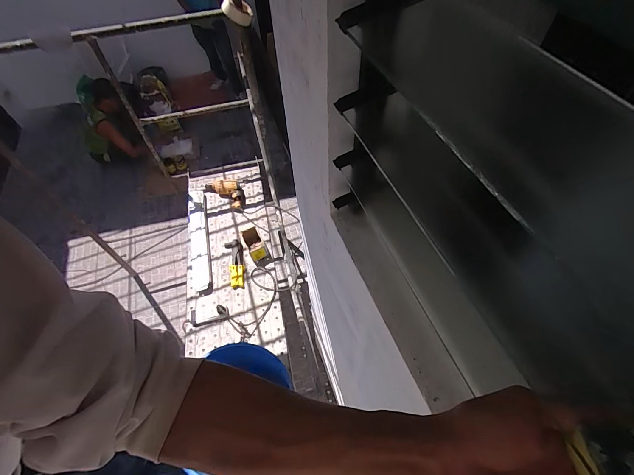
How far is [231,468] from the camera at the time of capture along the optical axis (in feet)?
0.77

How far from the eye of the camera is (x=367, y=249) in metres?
0.53

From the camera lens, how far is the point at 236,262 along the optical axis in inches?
61.32

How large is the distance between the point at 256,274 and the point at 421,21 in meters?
1.32

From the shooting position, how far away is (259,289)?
1475mm

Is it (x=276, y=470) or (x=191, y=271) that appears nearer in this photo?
(x=276, y=470)

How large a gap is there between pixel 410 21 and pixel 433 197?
0.796ft

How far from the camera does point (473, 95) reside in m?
0.40

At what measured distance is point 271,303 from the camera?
143.6 cm

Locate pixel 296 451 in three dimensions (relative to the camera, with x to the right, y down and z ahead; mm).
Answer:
(-15, 156, 232)

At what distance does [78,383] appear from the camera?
0.20 m

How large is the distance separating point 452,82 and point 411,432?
0.38 metres

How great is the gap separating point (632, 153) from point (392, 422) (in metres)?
0.44

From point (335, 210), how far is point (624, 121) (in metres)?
0.40

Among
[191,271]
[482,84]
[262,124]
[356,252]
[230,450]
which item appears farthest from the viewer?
[262,124]

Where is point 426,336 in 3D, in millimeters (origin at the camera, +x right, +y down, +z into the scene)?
(151, 138, 440)

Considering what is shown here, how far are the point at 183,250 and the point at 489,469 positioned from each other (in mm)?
2782

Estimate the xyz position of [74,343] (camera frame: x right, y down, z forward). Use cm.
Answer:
(-15.0, 6.5, 19.6)

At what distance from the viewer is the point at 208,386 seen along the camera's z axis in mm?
265

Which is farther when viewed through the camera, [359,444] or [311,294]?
[311,294]

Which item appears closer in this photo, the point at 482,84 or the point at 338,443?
the point at 338,443

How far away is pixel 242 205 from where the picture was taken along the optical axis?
1754mm

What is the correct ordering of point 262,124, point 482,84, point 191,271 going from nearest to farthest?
point 482,84, point 191,271, point 262,124
